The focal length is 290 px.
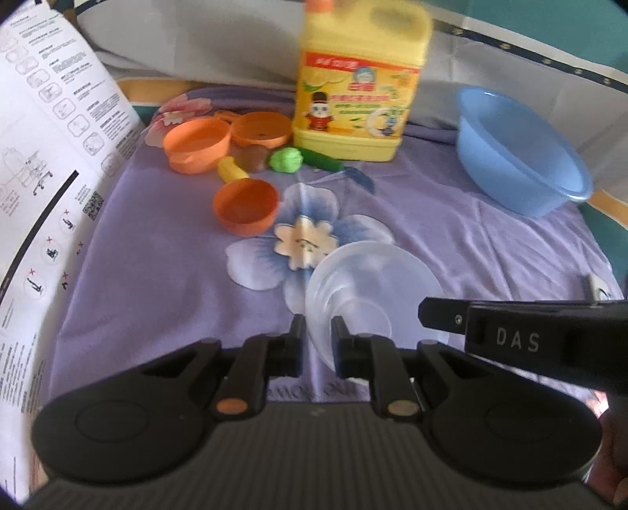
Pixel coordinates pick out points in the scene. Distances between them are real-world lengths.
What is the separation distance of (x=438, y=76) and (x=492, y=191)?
227 millimetres

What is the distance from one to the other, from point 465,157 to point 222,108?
0.391 m

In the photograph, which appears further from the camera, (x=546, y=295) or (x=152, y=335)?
(x=546, y=295)

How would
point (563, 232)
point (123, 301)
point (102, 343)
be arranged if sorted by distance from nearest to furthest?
point (102, 343), point (123, 301), point (563, 232)

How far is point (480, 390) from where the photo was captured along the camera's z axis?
6.0 cm

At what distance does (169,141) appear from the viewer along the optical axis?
0.334m

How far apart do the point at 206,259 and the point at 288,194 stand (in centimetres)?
12.2

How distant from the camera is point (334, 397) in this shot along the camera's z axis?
0.202 metres

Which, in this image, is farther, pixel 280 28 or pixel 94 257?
pixel 280 28

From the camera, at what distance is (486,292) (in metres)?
0.277

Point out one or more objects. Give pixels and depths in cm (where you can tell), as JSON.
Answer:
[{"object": "yellow jug", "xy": [353, 86], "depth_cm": 29.9}, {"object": "clear bowl", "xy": [373, 286]}, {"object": "blue basin", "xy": [523, 153], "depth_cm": 44.5}, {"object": "leaflet", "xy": [50, 156]}, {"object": "orange cup", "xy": [245, 206], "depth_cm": 29.0}]

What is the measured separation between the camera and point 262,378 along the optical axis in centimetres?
7.5

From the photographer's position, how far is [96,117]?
33.7cm

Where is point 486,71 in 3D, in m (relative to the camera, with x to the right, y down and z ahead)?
(0.309, -0.327, 0.387)

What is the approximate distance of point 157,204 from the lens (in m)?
0.303

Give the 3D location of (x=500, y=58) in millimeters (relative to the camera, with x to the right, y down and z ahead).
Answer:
(323, -339, 349)

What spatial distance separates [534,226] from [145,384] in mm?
484

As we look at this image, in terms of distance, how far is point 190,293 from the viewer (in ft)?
0.803
